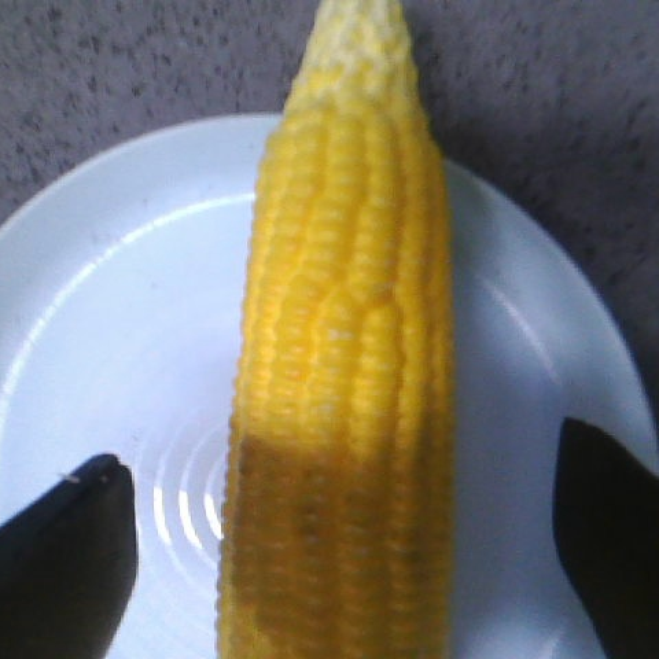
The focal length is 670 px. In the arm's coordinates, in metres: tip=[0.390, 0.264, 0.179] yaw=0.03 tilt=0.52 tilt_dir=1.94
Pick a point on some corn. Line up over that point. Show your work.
Corn: at (335, 545)
Where the gripper would land: (356, 497)
Error right in the picture ~ -0.003 m
Error up in the picture ~ -0.008 m
Picture right, in the arm's axes = (cos(yaw), sin(yaw)) = (cos(0.03), sin(0.03)) = (1.000, 0.030)
Picture up, in the arm's axes = (-sin(yaw), cos(yaw)) = (-0.030, 1.000)
Move = error right * picture right + error up * picture up = -0.003 * (1.000, 0.030) + (-0.008) * (-0.030, 1.000) = (-0.003, -0.008) m
Goal = tip + move = (0.390, 0.264) + (-0.003, -0.008) = (0.387, 0.256) m
Length of the move = sqrt((-0.003)**2 + (-0.008)**2) = 0.009 m
Lined up already (within 0.02 m)? 0.009 < 0.02, so yes
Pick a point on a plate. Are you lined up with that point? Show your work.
Plate: at (83, 339)
Where the gripper would land: (356, 497)
Error right in the picture ~ -0.081 m
Error up in the picture ~ 0.035 m
Picture right, in the arm's axes = (cos(yaw), sin(yaw)) = (cos(0.03), sin(0.03)) = (1.000, 0.030)
Picture up, in the arm's axes = (-sin(yaw), cos(yaw)) = (-0.030, 1.000)
Move = error right * picture right + error up * picture up = -0.081 * (1.000, 0.030) + 0.035 * (-0.030, 1.000) = (-0.082, 0.033) m
Goal = tip + move = (0.390, 0.264) + (-0.082, 0.033) = (0.308, 0.297) m
Length of the move = sqrt((-0.082)**2 + 0.033**2) = 0.088 m
Lined up (within 0.02 m)? 0.088 >= 0.02, so no
